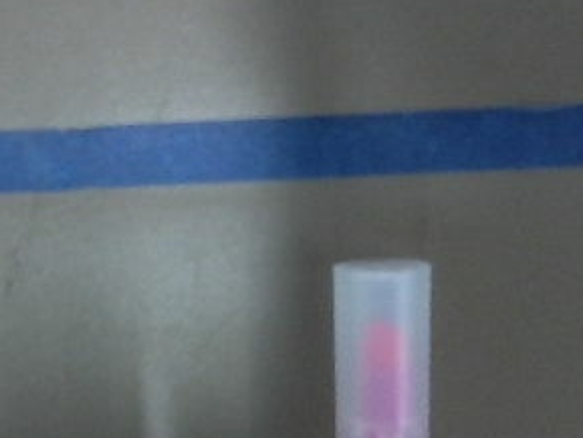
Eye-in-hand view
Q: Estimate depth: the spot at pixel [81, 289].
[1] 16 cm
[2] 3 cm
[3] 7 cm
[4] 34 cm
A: 1
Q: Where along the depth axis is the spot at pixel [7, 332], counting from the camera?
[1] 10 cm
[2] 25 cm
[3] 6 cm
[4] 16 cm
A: 4
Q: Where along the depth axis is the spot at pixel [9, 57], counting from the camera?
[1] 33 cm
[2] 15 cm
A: 2
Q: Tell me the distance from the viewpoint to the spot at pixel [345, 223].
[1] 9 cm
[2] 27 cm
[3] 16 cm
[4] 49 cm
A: 3
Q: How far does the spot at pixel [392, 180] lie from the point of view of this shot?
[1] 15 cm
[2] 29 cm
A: 1
